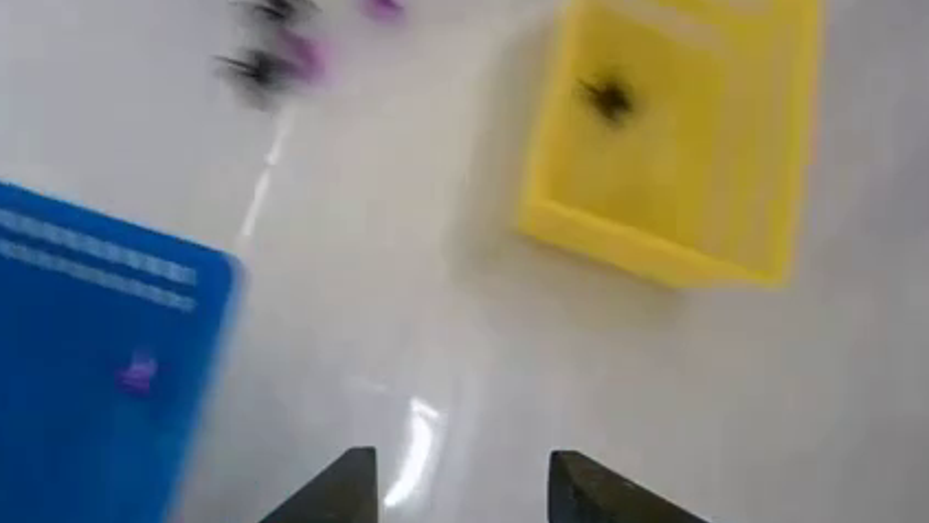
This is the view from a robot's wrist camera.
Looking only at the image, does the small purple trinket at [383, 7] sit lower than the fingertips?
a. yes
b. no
b
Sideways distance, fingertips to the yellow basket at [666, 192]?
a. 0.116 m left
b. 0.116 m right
b
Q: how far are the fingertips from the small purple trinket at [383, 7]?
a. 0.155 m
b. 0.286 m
b
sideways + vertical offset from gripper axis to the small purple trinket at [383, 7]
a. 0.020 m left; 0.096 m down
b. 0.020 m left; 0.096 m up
b
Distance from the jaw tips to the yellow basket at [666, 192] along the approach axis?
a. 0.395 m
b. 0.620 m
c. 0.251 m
c
